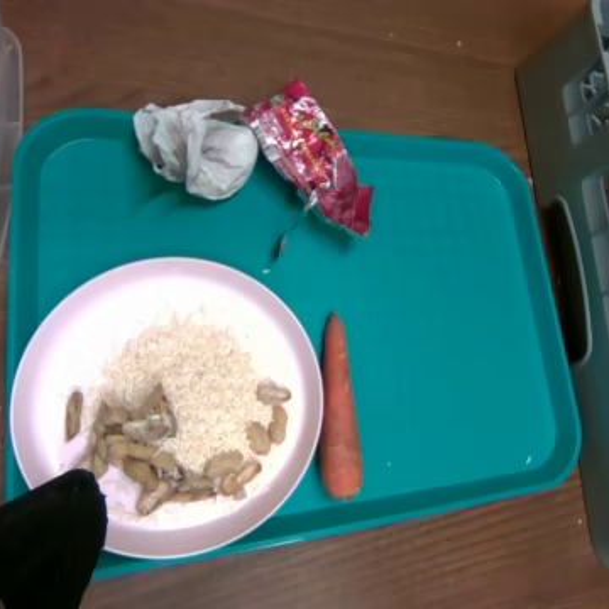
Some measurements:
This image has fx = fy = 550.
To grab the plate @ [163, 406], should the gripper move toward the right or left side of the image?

Left.

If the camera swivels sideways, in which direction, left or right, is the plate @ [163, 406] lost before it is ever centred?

Right.

